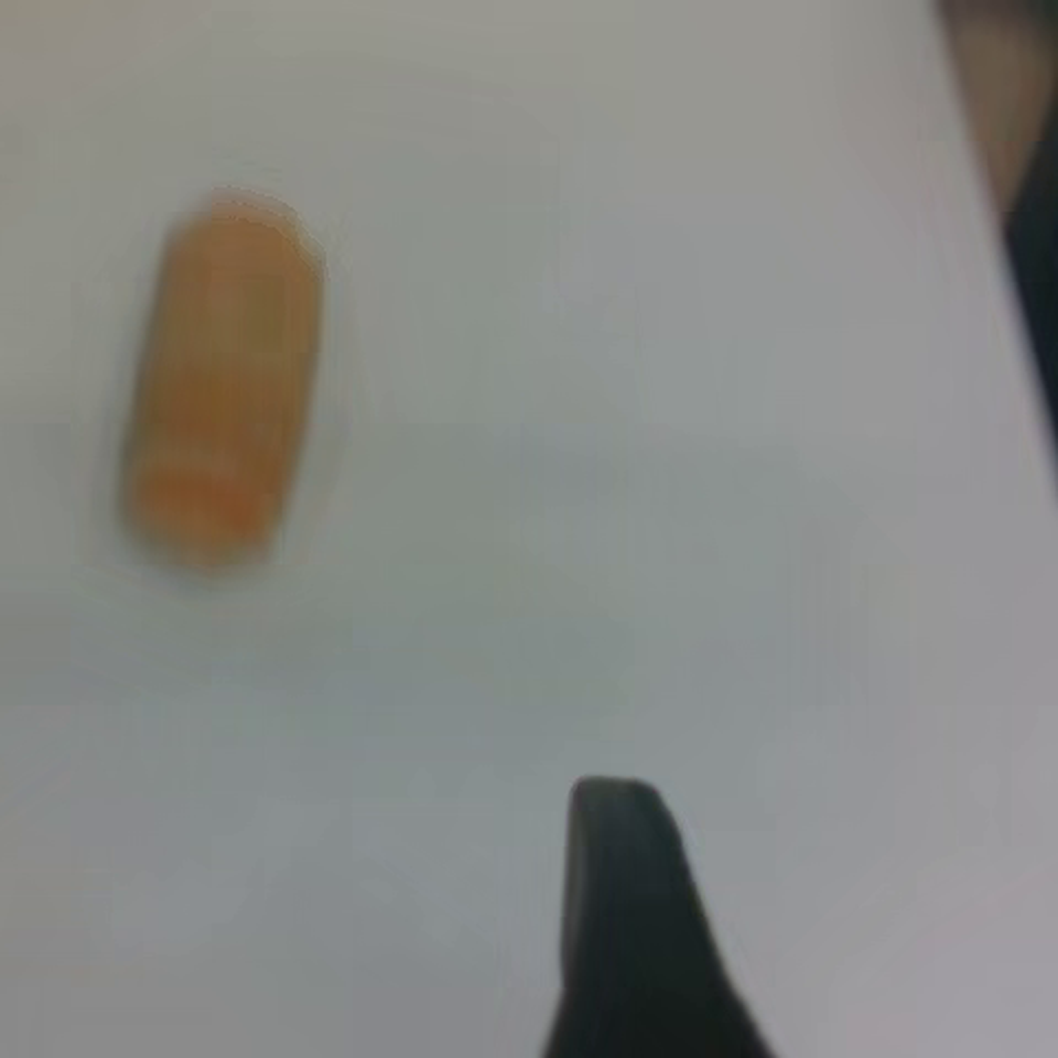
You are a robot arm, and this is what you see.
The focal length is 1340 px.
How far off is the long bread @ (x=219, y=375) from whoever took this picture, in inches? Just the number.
18.5
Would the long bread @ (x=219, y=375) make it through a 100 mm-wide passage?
yep
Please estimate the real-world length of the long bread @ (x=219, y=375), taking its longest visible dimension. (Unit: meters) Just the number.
0.143
